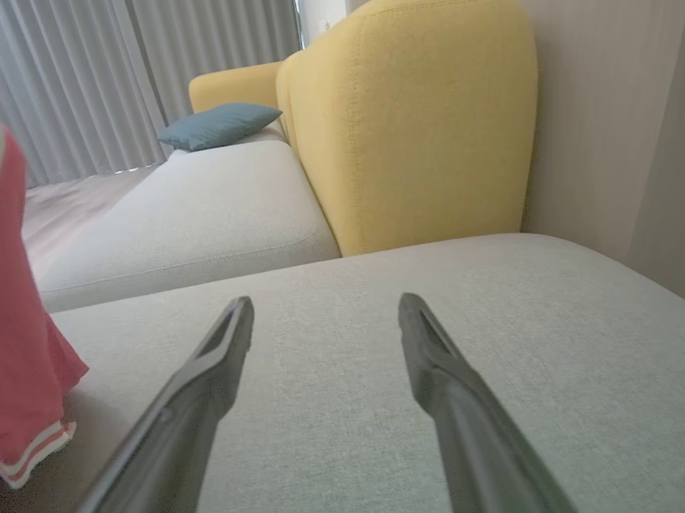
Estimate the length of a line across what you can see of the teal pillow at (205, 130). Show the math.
True span ≈ 54.2 cm
Edges: (166, 143), (275, 109)
Span in the image = √((275 − 166)² + (143 − 109)²) = 114 px
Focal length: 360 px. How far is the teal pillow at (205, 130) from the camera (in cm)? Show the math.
Depth = focal length × true span / span in the image = 360 × 54.2 / 114 = 171.2 cm
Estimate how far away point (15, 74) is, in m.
3.027
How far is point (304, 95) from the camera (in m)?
0.923
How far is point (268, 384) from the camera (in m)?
0.282
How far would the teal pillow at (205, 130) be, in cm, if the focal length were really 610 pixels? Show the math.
Depth = focal length × true span / span in the image = 610 × 54.2 / 114 = 290.0 cm
